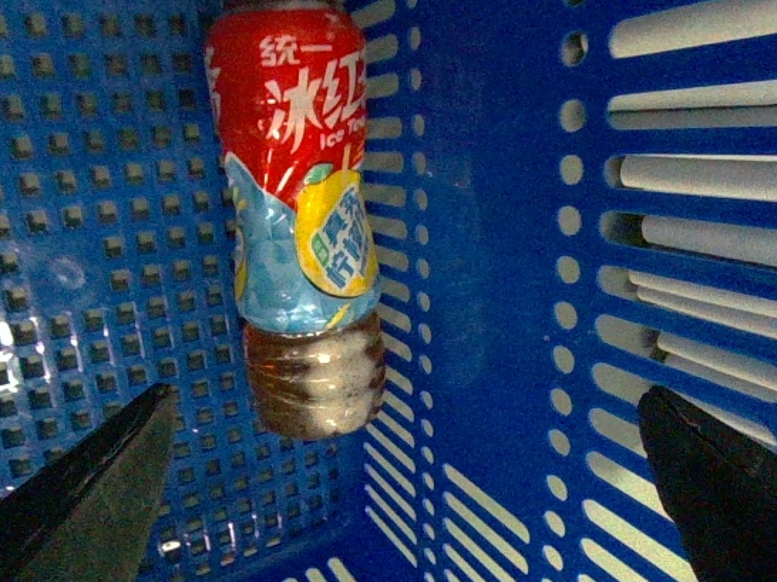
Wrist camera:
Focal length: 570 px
With 12 o'clock as straight ahead, which is closer to the direction of the blue plastic basket @ (29, 145) for a viewer at the camera looking where it looks: 3 o'clock or 9 o'clock?

9 o'clock

Suppose a sheet of paper hides the photo's left half. Would most of the blue plastic basket @ (29, 145) be hidden?

Yes

